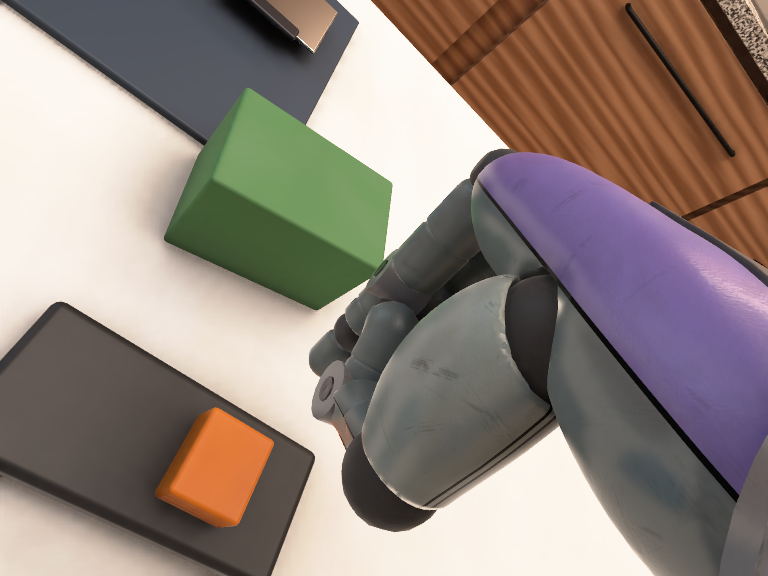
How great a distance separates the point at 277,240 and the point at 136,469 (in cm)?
10.9

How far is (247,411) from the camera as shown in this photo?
0.799ft

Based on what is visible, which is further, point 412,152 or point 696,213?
point 696,213

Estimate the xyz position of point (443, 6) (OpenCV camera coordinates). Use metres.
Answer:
(0.184, -0.872, 1.591)

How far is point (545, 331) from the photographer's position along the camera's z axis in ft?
0.259

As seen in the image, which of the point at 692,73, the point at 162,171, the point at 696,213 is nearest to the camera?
the point at 162,171

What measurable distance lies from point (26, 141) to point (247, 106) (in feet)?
0.316

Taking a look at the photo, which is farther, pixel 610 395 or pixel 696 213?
pixel 696 213

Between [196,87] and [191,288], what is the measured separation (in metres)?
0.120

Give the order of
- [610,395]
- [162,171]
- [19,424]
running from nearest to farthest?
[610,395] → [19,424] → [162,171]

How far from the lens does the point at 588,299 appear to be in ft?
0.240

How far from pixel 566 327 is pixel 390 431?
38 mm

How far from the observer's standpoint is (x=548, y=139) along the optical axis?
181.7cm

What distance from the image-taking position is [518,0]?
1558mm

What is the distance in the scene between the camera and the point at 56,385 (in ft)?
0.607

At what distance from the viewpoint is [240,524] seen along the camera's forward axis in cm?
20.8

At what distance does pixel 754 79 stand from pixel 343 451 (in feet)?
6.048

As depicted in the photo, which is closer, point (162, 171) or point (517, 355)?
point (517, 355)

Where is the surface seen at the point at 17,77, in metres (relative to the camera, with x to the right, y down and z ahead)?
(-0.166, -0.095, 0.232)

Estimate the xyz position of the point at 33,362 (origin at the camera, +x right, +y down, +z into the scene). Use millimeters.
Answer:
(-125, 27, 183)

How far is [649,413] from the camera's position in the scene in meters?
0.059

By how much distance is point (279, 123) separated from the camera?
0.242 meters

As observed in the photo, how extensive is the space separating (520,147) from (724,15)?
0.677 m
